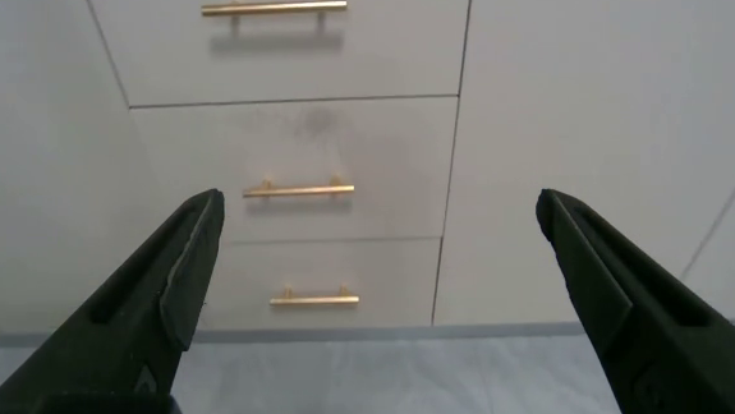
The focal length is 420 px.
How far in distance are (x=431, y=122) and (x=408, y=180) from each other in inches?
3.75

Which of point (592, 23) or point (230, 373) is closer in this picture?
point (592, 23)

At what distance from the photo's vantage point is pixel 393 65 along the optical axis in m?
0.49

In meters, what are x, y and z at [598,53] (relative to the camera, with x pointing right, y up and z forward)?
(0.274, 0.183, 0.501)

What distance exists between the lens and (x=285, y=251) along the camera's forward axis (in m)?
0.67

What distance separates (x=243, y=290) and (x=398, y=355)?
0.33 m

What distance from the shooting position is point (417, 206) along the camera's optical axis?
2.060ft

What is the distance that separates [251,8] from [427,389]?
0.68 m

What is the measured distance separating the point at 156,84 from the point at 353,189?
0.909 feet

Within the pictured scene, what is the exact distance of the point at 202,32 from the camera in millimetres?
451

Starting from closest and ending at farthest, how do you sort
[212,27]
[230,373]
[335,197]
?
[212,27] < [335,197] < [230,373]

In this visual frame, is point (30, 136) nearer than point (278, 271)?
Yes

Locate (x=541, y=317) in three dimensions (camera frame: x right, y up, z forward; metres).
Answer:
(0.340, -0.217, 0.822)

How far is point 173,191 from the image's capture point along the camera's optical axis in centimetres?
58.1

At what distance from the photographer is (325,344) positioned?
2.755ft

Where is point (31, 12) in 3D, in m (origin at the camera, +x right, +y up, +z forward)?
(-0.357, 0.207, 0.425)

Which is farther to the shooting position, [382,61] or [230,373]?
[230,373]

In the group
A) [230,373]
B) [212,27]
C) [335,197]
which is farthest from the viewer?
[230,373]

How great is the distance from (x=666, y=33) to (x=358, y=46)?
35.7 centimetres

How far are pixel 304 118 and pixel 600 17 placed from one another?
35.9 centimetres

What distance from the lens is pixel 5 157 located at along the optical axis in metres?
0.54

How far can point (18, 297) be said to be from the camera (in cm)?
72.9

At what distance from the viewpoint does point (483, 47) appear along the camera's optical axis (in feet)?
1.60
